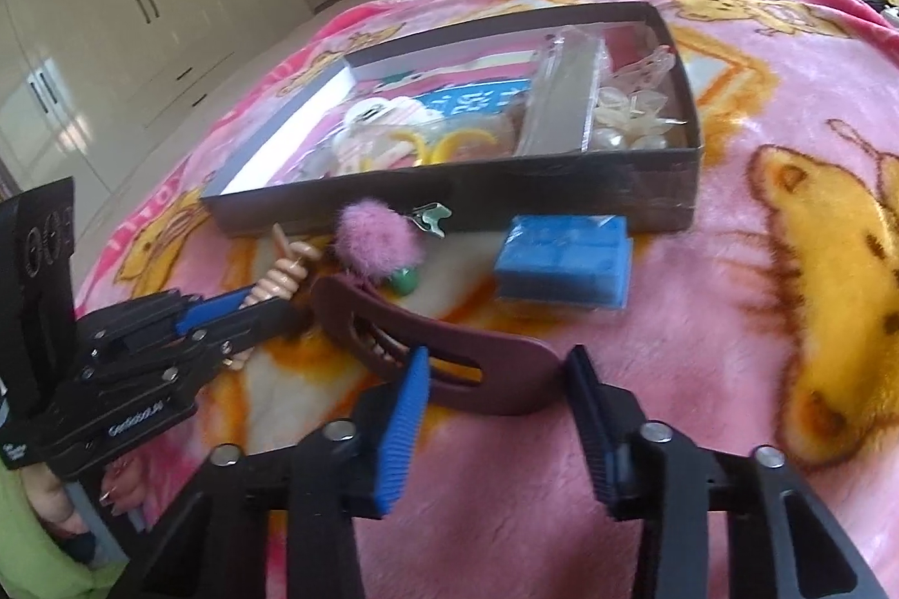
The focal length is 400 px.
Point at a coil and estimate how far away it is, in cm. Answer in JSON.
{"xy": [288, 273], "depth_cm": 17.9}
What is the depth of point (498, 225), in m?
0.169
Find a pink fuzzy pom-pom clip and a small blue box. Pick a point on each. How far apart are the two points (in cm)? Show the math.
Pink fuzzy pom-pom clip: pixel (378, 238), depth ≈ 15.2 cm
Small blue box: pixel (565, 264), depth ≈ 12.3 cm
Offset in the image plane ≈ 6.9 cm
Depth offset = 15.2 − 12.3 = 2.9 cm
Total distance = √(offset in the image plane² + depth offset²) = √(6.9² + 2.9²) = 7.5 cm
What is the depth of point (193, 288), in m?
0.221
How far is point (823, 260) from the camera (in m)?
0.111
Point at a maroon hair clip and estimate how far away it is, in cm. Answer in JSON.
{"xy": [462, 351], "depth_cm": 11.3}
